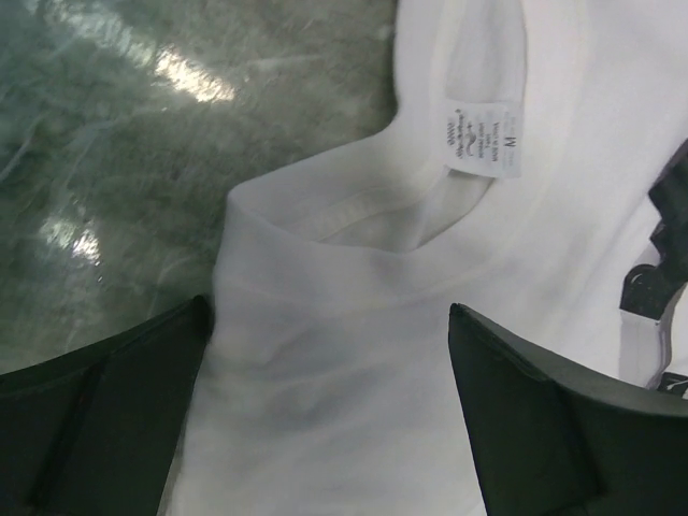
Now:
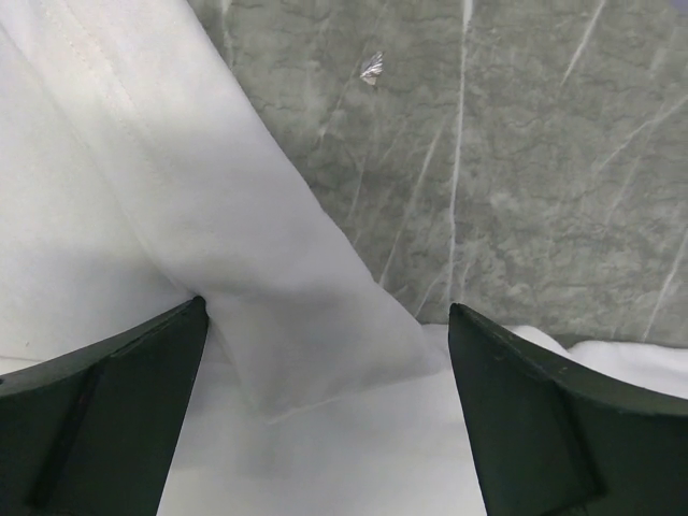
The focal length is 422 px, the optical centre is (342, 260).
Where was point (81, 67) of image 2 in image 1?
out of view
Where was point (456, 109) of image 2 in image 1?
out of view
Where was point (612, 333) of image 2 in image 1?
out of view
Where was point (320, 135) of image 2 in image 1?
out of view
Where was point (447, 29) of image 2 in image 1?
out of view
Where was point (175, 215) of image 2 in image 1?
out of view
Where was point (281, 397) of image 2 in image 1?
out of view
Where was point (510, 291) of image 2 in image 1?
out of view
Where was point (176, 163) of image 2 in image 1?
out of view
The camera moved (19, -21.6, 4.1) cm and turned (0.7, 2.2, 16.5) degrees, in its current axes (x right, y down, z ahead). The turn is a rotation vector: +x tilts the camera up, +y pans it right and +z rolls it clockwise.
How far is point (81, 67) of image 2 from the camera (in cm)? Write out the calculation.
Match in image 1: out of view, so can't triangulate
Estimated depth ≈ 12.3 cm
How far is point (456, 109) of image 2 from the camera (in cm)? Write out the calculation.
Match in image 1: out of view, so can't triangulate
Estimated depth ≈ 18.4 cm
